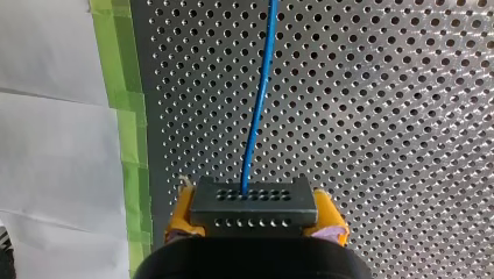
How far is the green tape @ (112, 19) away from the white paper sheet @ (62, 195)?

12.5 inches

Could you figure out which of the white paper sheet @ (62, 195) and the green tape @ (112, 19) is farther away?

the white paper sheet

